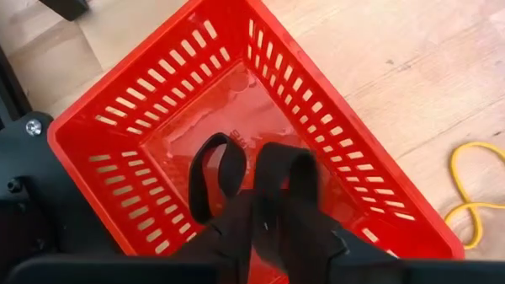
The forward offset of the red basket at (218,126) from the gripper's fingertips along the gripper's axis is 7.1 cm.
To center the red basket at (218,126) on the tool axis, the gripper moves 2.3 cm to the left and 1.3 cm up.
